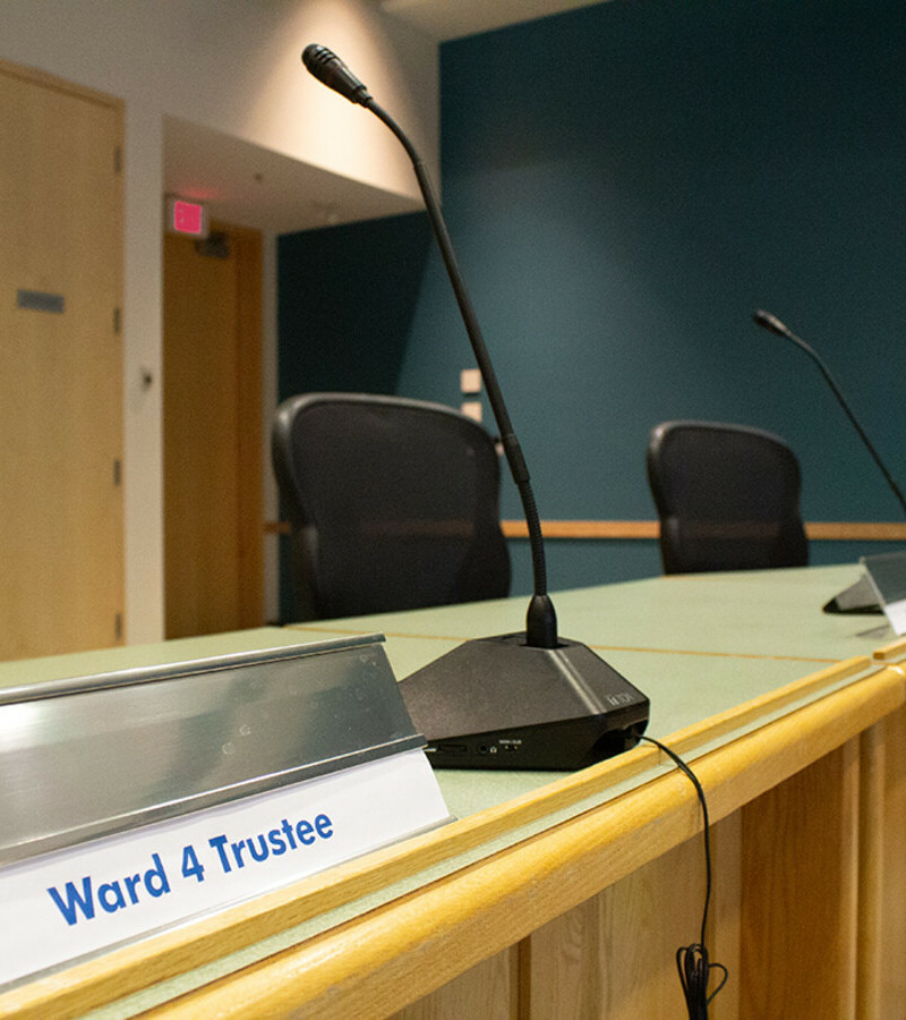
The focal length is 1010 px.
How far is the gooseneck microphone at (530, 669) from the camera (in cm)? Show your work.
Opposite edges: (302, 50), (604, 762)
True size parallel to the image plane ≈ 41.6 cm
Apparent size = sqrt((604 - 302)^2 + (762 - 50)^2) = 773 px
Distance = focal length * true size / apparent size = 1010 * 41.6 / 773 = 54.4 cm
